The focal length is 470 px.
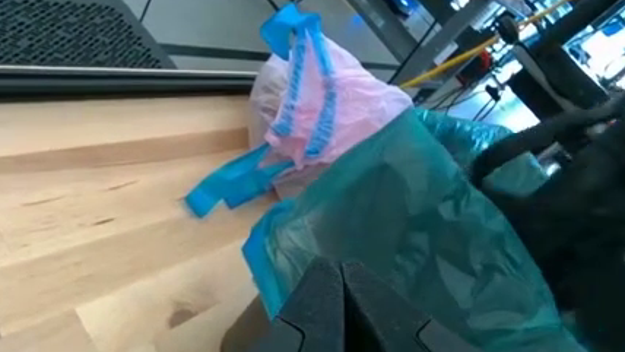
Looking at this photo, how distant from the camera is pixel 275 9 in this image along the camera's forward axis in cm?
316.3

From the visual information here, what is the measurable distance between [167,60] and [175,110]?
0.450 meters

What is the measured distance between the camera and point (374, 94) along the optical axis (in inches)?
18.32

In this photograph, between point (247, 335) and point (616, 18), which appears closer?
point (247, 335)

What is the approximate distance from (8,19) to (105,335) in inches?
24.53

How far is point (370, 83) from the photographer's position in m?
0.465

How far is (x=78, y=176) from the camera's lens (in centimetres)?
38.4

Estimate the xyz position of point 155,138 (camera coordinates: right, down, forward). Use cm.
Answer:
(-15.7, -3.8, 47.2)

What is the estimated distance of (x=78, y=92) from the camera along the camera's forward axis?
0.435 m

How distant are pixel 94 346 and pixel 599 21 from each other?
1.037m

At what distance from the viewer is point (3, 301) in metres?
0.287

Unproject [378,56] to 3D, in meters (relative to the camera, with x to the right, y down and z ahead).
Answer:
(0.483, -0.873, 3.532)

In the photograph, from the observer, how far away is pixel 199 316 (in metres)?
0.374

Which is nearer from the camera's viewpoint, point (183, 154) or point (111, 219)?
point (111, 219)

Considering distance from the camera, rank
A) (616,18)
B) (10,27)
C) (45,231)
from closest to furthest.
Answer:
(45,231) → (10,27) → (616,18)

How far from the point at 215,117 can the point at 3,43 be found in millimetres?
377

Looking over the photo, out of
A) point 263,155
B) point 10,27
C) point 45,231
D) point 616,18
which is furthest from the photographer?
point 616,18

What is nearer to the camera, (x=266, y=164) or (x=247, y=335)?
(x=247, y=335)

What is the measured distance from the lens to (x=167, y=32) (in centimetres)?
212.0

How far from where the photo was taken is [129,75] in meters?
0.483

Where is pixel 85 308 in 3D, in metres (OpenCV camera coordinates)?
(-0.158, 0.092, 0.318)

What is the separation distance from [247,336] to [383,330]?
30.4cm

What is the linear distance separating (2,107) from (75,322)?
0.633 ft
